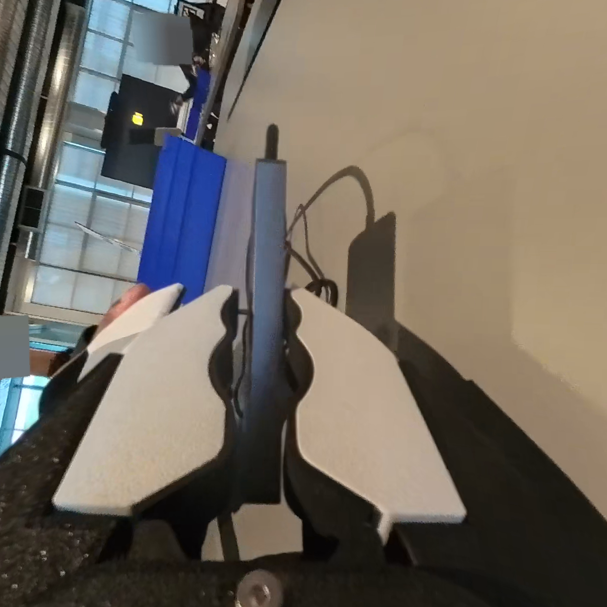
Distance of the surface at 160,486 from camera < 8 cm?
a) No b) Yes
b

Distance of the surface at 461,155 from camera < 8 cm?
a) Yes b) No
b

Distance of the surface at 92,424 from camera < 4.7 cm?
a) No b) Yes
a

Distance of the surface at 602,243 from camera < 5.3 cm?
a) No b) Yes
a

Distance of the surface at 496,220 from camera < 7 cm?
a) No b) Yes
a

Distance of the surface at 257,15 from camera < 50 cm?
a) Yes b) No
b

